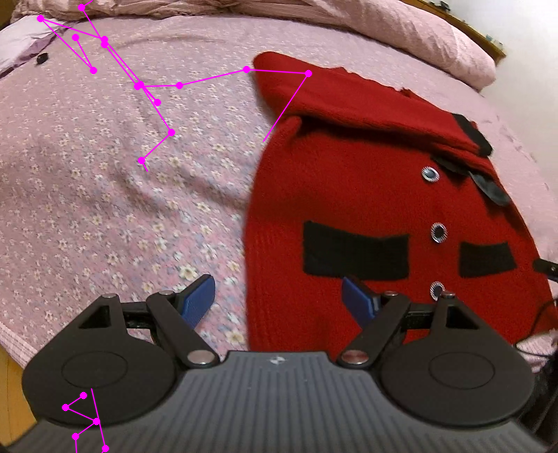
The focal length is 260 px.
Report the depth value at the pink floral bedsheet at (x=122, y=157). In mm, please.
Approx. 203 millimeters
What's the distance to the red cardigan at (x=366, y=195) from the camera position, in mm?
Approx. 244 millimeters
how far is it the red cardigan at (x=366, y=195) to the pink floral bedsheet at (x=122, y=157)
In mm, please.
Approx. 234 millimeters
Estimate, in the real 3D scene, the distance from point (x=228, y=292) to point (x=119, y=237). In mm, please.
Approx. 96 millimeters
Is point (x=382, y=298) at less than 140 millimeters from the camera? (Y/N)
Y
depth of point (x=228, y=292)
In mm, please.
Approx. 173 millimeters
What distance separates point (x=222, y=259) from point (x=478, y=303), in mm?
Approx. 289 millimeters
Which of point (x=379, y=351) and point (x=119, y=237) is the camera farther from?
Point (x=119, y=237)
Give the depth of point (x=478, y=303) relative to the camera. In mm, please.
Approx. 230 millimeters
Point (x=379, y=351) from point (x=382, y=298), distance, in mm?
Approx. 43 millimeters
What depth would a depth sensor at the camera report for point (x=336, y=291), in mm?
Approx. 202 millimeters
